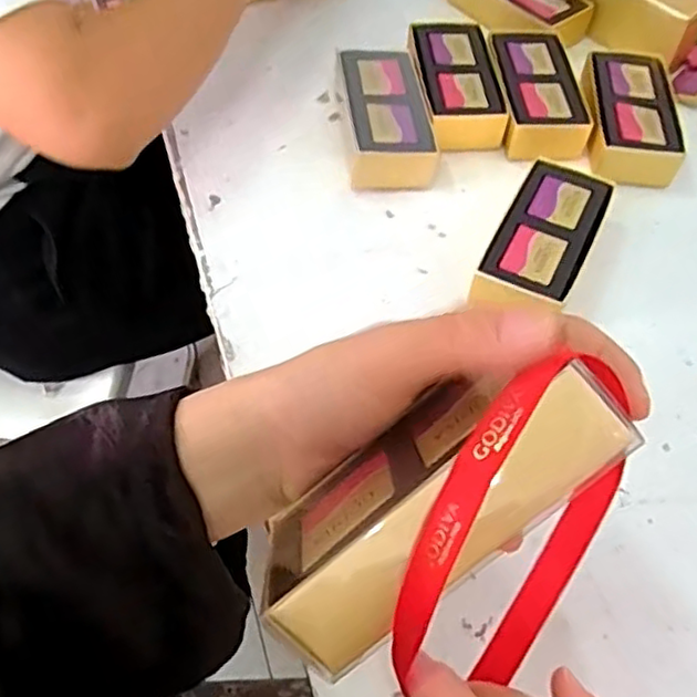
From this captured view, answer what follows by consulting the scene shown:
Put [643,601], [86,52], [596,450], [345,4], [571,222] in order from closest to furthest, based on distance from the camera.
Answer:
[596,450] → [643,601] → [86,52] → [571,222] → [345,4]

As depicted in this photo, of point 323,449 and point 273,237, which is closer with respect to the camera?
point 323,449

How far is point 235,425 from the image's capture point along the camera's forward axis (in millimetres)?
250

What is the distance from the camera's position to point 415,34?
1.791ft

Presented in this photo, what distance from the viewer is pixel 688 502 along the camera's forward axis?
375mm

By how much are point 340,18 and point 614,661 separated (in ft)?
1.75

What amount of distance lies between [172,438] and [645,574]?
24.2 centimetres

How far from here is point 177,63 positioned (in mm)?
443

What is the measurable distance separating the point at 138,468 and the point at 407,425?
102 millimetres

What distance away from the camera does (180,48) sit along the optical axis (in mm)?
444

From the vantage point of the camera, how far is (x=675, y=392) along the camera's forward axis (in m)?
0.41

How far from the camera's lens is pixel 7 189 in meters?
0.64

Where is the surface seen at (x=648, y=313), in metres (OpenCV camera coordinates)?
(0.187, -0.022, 0.444)

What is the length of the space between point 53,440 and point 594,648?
26.0 cm

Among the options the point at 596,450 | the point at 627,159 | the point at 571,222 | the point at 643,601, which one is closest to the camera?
the point at 596,450

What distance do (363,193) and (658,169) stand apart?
205mm

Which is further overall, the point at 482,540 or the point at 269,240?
the point at 269,240

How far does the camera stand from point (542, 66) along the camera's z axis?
0.54 metres

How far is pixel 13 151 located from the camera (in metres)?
0.62

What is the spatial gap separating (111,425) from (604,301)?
306mm

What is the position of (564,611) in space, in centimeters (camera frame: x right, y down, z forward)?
(10.4, 12.6, 34.3)

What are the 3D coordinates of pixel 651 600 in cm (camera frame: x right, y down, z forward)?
(14.6, 12.1, 34.4)

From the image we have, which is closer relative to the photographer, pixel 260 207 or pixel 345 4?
pixel 260 207
